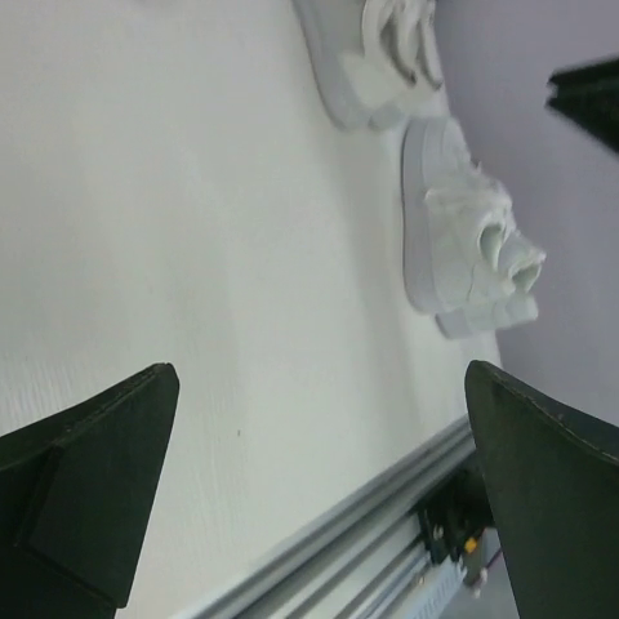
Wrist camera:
For the next grasp on the white sneaker located at 374,54, shift left or shift right?
Answer: The white sneaker located at 374,54? right.
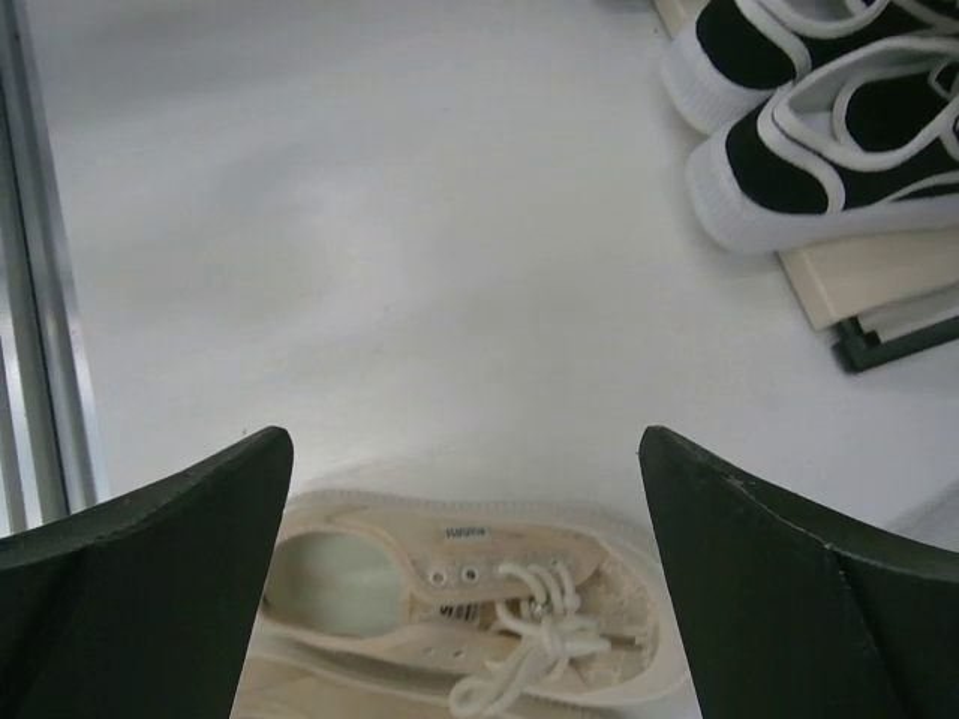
For the next grasp on the black-and-white sneaker located at 850,153, shift left or shift right?
Answer: The black-and-white sneaker located at 850,153? right.
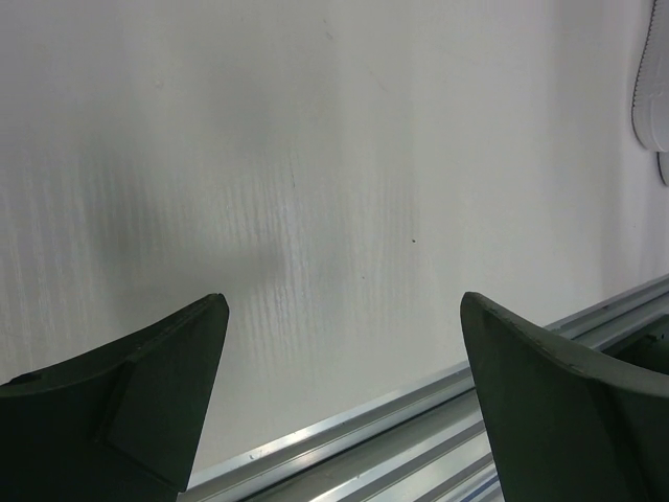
For the next grasp on the white shoe located at 651,91, shift left or shift right?
Answer: The white shoe located at 651,91? right.
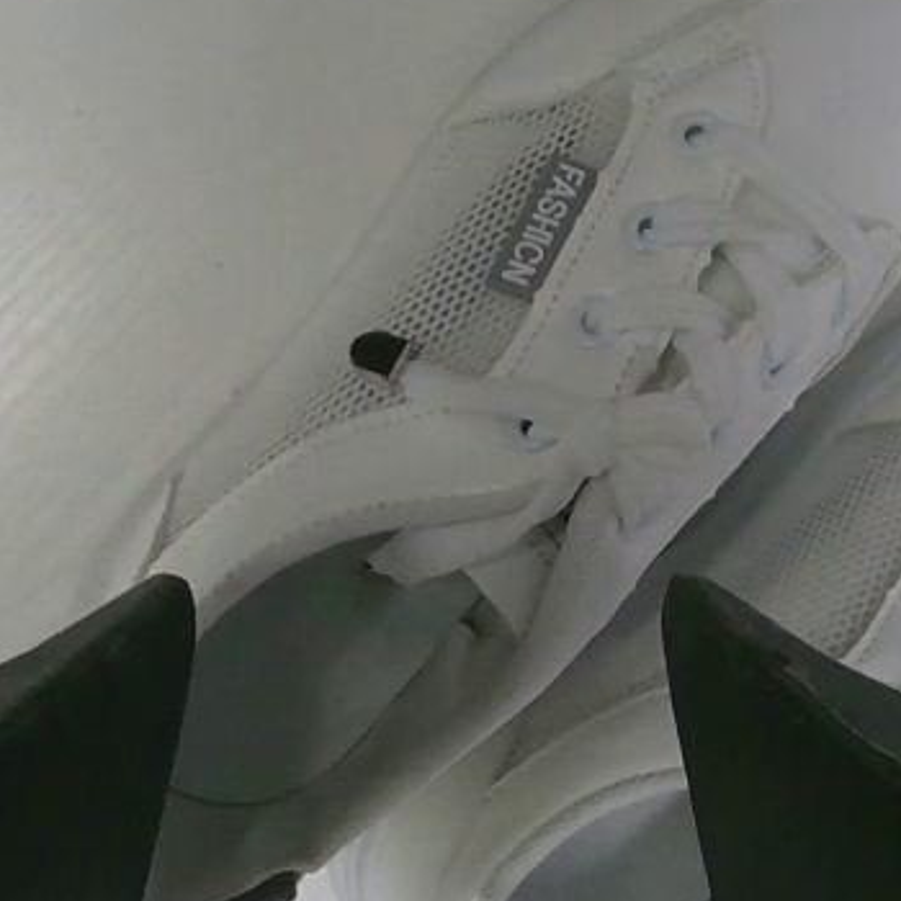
For the next grasp on the white sneaker located at 670,204, shift left or shift right?
Answer: The white sneaker located at 670,204? right.
